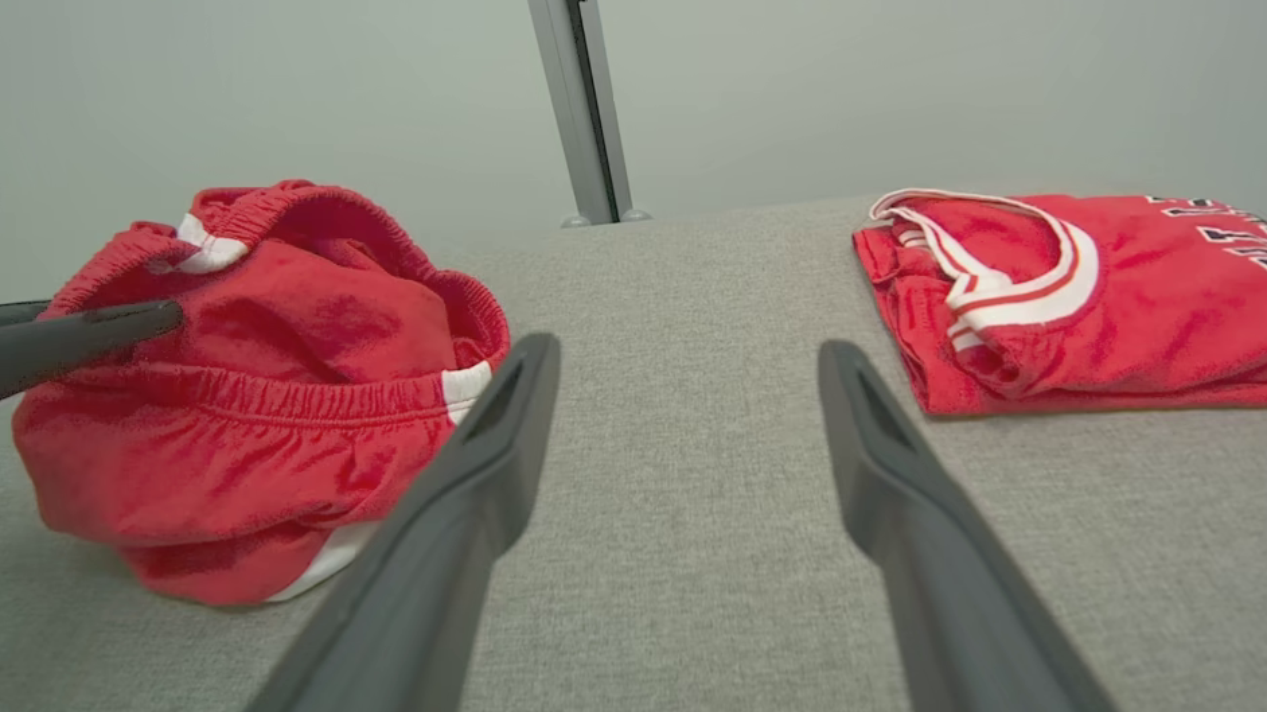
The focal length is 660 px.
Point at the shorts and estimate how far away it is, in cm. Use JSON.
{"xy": [268, 381], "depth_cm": 22.9}
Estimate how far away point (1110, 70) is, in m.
0.655
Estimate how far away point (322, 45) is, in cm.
65.4
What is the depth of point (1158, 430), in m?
0.240
